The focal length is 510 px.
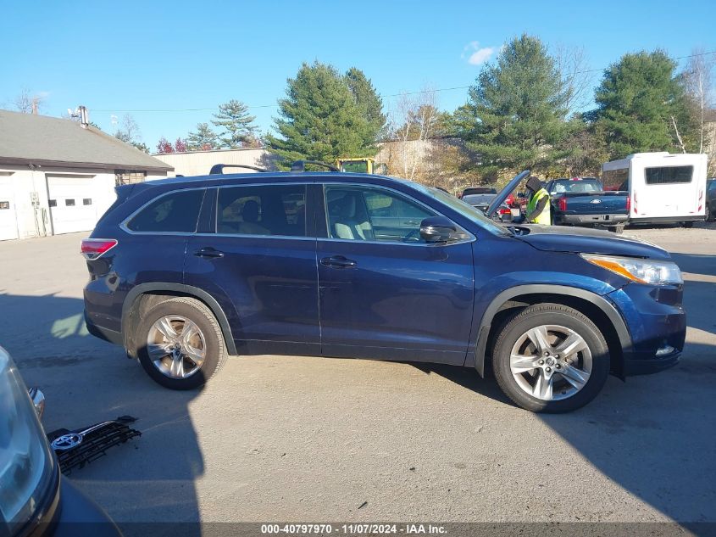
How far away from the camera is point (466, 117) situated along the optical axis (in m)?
35.2

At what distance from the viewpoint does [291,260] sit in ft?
13.5

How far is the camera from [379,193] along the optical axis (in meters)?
4.25

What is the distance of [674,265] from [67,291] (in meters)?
9.28

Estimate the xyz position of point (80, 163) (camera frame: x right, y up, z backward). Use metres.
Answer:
(-12.10, 4.58, -22.02)

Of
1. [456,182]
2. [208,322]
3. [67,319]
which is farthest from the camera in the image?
[456,182]

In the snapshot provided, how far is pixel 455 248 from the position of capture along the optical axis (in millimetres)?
3881

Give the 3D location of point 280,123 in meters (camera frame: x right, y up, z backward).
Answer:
(-5.67, 10.65, -37.16)

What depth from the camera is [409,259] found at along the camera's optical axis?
3.91m

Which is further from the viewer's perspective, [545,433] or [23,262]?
[23,262]

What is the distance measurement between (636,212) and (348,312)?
49.8 ft

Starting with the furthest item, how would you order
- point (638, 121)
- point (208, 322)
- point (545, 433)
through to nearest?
point (638, 121) → point (208, 322) → point (545, 433)

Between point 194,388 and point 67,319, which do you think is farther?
point 67,319

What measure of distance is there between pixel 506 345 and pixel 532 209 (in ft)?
15.6

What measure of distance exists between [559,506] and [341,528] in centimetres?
121

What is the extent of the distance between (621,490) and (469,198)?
46.5ft

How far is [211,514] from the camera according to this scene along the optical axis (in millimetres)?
2807

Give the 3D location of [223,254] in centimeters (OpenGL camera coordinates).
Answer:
(-114, 12, -426)

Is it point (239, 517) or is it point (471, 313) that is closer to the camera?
point (239, 517)

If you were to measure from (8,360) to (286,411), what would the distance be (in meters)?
2.61

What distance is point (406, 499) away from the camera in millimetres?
2891

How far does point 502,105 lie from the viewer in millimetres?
32688

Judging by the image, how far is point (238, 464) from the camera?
329 centimetres
